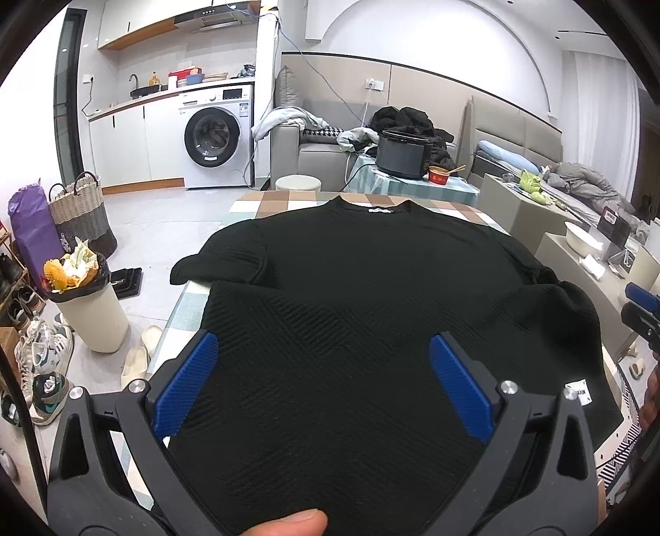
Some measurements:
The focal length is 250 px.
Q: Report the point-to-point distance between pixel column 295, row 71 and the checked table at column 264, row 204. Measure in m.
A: ~2.43 m
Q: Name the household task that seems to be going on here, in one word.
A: Folding
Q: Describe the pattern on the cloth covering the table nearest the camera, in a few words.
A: Multicoloured checks
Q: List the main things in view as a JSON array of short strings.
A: ["black top", "checked tablecloth", "washing machine", "sofa", "black pot", "trash bin", "striped basket", "purple bag", "shoes", "white bowl", "range hood", "curtain", "gripper jaws"]
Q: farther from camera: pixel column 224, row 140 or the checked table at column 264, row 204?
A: Pixel column 224, row 140
